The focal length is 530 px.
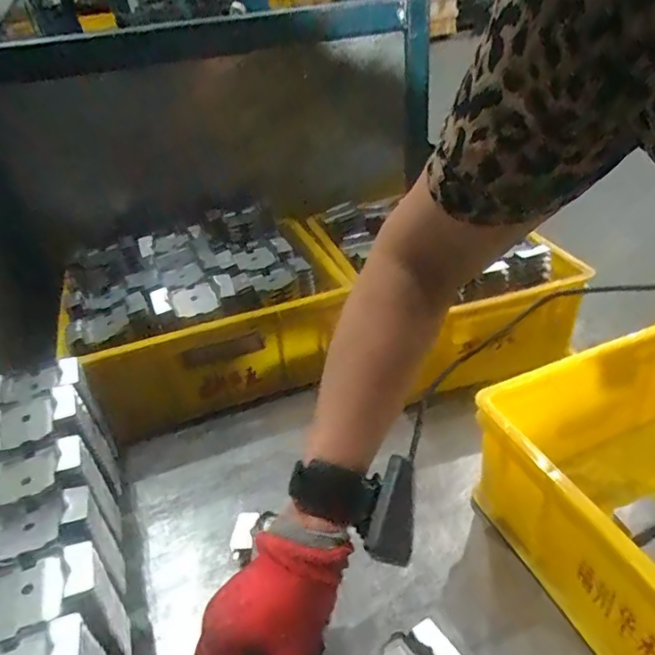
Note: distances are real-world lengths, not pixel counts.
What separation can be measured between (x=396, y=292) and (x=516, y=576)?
28.0cm

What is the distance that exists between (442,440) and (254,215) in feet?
1.308

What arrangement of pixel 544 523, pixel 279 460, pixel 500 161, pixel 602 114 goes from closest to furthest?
1. pixel 602 114
2. pixel 500 161
3. pixel 544 523
4. pixel 279 460

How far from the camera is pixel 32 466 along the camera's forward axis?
0.439 meters

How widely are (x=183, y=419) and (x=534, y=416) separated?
385mm

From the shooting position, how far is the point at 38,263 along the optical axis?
745 mm

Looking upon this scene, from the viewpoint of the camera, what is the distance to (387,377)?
0.378 metres

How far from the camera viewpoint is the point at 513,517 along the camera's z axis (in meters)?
0.453

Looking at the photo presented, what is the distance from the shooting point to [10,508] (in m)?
0.408

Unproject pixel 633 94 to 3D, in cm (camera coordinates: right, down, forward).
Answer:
(13.2, -10.1, 23.0)

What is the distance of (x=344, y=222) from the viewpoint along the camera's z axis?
0.748m

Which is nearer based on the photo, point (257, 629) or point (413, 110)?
point (257, 629)

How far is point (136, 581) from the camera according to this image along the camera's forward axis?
1.555 feet

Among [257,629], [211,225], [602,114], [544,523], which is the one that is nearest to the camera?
[602,114]

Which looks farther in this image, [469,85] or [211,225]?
[211,225]

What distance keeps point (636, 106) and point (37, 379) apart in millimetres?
539

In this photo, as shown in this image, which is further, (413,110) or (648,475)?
(413,110)

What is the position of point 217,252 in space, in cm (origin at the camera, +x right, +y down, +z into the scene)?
(-14.0, -9.6, 67.7)

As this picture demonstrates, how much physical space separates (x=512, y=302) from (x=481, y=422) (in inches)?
7.12

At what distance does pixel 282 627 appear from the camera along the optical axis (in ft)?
1.107

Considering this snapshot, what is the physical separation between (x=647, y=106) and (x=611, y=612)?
330 millimetres

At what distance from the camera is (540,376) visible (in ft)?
1.543

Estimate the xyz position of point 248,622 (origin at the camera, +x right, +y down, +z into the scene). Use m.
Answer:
(-0.050, 0.185, 0.334)
